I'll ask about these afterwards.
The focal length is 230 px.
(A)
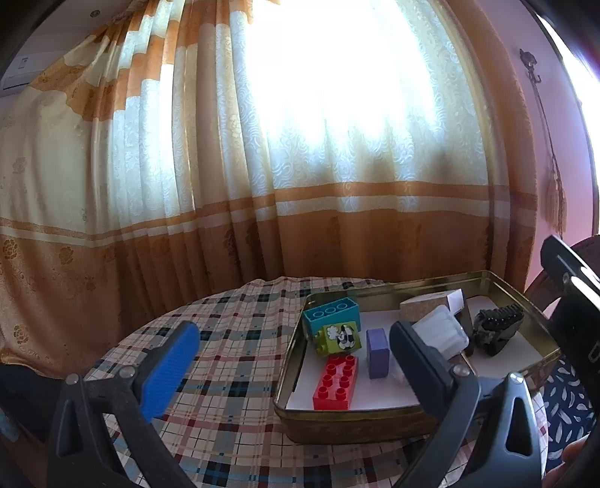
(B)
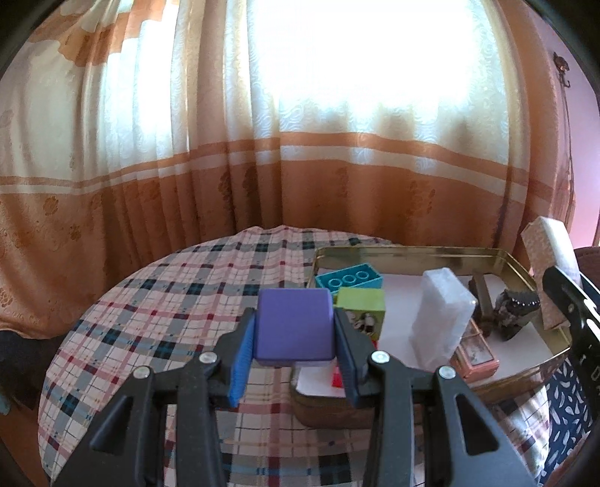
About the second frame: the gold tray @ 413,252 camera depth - 26.8 centimetres
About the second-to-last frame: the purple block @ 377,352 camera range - 19.3 centimetres
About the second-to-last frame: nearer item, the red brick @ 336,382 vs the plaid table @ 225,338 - the red brick
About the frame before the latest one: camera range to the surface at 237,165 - 59.6 centimetres
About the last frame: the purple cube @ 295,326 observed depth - 10.6 centimetres
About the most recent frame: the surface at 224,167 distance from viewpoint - 55.5 centimetres
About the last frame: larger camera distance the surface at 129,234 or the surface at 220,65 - the surface at 129,234
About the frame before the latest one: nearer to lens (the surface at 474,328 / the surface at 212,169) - the surface at 474,328
